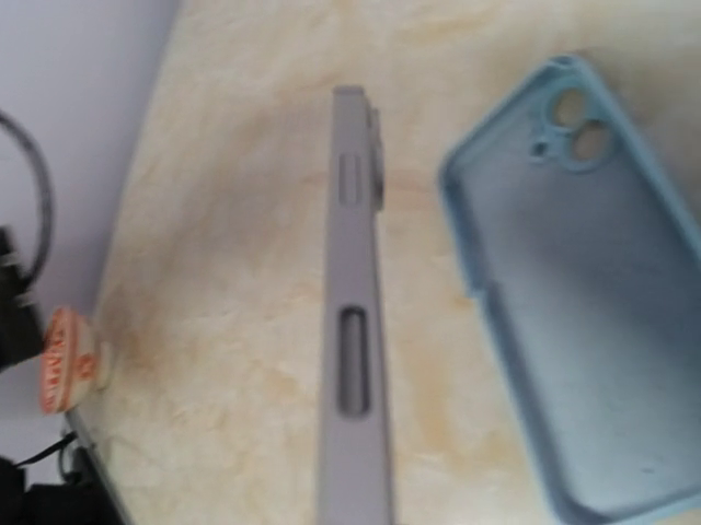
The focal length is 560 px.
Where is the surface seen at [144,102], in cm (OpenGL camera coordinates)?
(-25.9, 20.7, -68.0)

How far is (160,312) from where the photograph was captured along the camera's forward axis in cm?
46.4

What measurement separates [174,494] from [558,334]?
0.313 m

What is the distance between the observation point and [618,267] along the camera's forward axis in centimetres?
16.3

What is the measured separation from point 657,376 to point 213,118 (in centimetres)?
40.9

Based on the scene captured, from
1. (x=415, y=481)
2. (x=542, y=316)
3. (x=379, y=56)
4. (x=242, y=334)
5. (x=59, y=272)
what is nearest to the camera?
(x=542, y=316)

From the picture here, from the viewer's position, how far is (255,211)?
363 millimetres

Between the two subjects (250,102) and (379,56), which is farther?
(250,102)

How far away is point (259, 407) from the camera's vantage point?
311 mm

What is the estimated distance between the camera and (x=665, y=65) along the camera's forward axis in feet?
0.536

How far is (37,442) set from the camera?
0.664 metres

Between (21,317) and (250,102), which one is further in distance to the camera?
(250,102)

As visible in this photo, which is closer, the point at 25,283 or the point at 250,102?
the point at 25,283

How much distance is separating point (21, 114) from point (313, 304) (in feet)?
1.703

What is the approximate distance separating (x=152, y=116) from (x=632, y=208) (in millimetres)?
580

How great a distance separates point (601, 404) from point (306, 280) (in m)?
0.175

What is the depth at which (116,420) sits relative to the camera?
508 millimetres

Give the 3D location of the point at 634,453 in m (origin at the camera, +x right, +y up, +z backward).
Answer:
(0.085, -0.056, -0.148)

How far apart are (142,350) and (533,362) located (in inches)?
15.32

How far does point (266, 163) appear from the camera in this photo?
367 millimetres

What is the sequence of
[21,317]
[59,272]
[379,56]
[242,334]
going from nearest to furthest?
1. [21,317]
2. [379,56]
3. [242,334]
4. [59,272]

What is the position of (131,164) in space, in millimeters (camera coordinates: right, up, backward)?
(-259, 120, -649)

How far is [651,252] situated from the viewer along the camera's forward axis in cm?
15.5
